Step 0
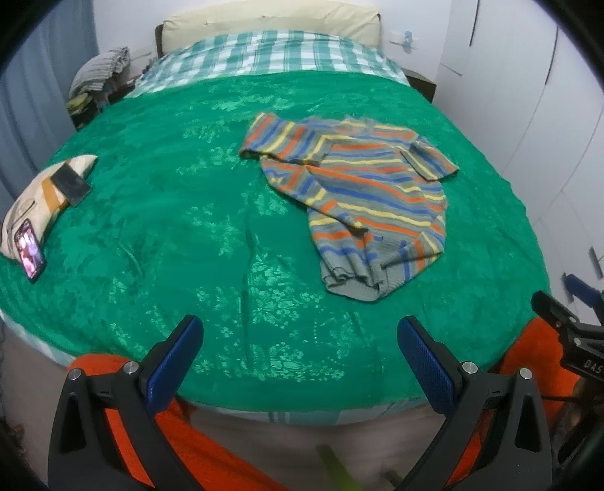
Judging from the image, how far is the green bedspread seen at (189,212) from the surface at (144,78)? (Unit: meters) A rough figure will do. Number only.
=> 1.68
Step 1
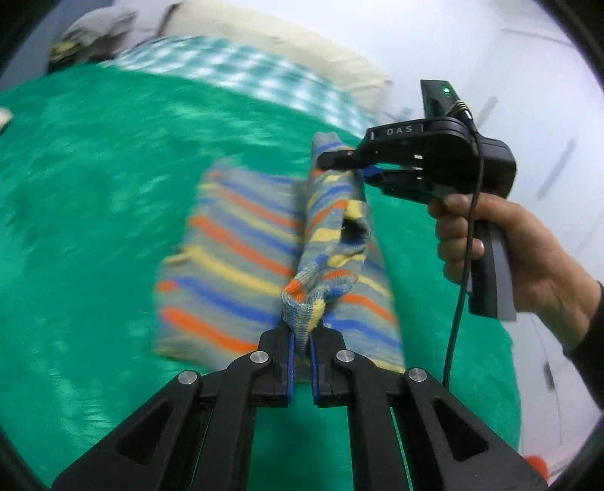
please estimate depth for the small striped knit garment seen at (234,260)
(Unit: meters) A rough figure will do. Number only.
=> 0.16
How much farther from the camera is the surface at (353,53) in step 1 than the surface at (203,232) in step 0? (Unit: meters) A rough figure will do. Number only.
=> 0.75
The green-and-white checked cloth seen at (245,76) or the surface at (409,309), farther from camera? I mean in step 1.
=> green-and-white checked cloth seen at (245,76)
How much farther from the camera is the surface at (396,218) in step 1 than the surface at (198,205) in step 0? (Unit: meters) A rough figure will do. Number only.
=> 0.10
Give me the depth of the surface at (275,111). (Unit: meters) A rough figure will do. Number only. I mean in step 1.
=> 0.64
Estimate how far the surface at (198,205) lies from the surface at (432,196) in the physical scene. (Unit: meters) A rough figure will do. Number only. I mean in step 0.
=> 0.42
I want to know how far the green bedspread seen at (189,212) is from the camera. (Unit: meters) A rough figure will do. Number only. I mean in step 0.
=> 0.34
